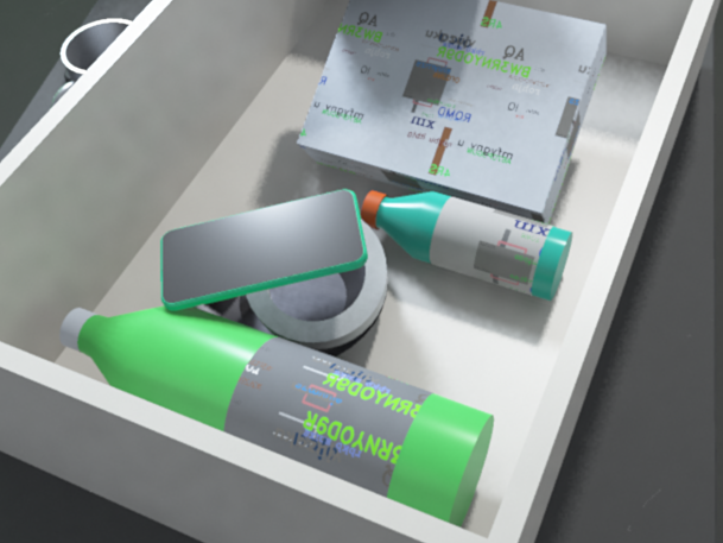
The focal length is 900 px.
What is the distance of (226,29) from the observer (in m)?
0.789

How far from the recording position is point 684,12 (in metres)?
0.815

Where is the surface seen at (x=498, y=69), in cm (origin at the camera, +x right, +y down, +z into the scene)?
(11.1, -16.4, 72.8)

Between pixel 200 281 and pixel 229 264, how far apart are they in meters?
0.023

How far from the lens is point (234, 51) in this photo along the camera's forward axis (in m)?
0.813

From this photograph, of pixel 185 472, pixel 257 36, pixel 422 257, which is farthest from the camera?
pixel 257 36

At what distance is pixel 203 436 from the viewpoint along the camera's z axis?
1.529 feet

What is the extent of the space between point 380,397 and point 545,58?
1.070 feet

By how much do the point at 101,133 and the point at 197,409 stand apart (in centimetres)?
23.0

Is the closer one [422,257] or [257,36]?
[422,257]

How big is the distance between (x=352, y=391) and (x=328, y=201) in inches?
5.87

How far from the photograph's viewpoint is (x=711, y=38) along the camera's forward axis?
2.914ft

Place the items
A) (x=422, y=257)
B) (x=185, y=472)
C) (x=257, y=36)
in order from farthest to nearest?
(x=257, y=36) > (x=422, y=257) > (x=185, y=472)

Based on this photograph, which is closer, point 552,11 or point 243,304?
point 243,304

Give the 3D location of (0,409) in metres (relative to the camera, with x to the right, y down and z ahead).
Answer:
(-0.230, 0.088, 0.572)

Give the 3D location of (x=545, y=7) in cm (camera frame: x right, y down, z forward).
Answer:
(18.0, -25.8, 87.4)

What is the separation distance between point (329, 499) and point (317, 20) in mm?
629

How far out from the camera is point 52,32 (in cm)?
217.5

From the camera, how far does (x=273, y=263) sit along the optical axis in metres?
0.616

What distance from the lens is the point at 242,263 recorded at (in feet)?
2.037

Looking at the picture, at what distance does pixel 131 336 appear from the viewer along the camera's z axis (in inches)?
23.88

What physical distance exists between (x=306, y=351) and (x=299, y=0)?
1.461 feet
